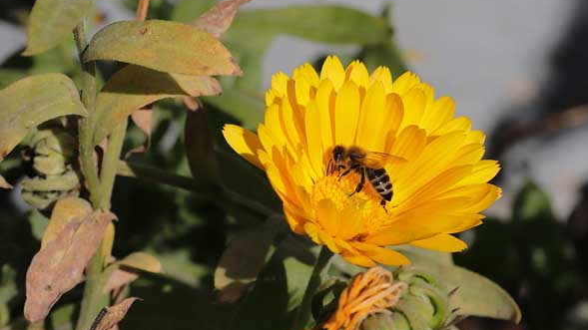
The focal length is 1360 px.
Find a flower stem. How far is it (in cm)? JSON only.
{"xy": [305, 310], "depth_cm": 25.3}
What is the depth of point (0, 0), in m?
0.353
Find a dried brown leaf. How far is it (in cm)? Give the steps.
Pixel: (63, 254)
Edges: (28, 320), (89, 204)
Apparent span = sqrt((89 - 28)^2 + (320 - 204)^2) = 131 px
Actual span ≈ 2.3 cm
Depth = focal length * actual span / apparent span = 1360 * 2.3 / 131 = 23.9 cm
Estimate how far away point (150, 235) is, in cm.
33.2
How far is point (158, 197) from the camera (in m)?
0.333
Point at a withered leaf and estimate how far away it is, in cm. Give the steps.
Pixel: (162, 48)
Edges: (92, 38), (232, 58)
Apparent span = sqrt((232 - 92)^2 + (58 - 38)^2) = 141 px
Actual span ≈ 2.3 cm
Depth = focal length * actual span / apparent span = 1360 * 2.3 / 141 = 22.2 cm
